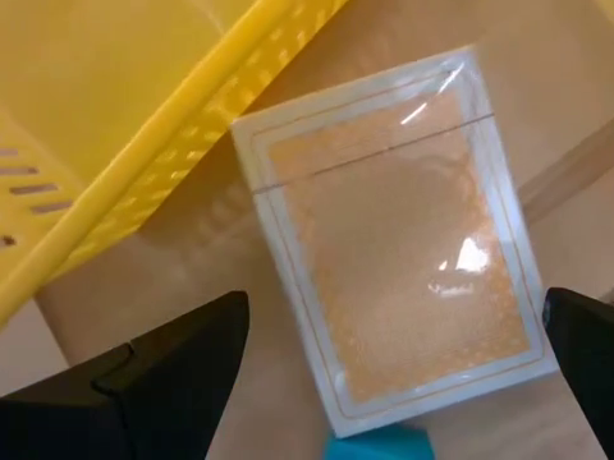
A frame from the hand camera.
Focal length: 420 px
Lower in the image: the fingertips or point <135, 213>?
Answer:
The fingertips are lower in the image.
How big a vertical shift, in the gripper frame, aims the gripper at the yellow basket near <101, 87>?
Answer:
In the gripper's frame, the yellow basket near <101, 87> sits relative to its pointing line, up or down, at 55 mm up.
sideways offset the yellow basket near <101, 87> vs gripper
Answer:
Taken left-right from the claw, the yellow basket near <101, 87> is located 86 mm left.
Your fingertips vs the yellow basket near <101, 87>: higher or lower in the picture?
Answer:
The fingertips are lower in the picture.
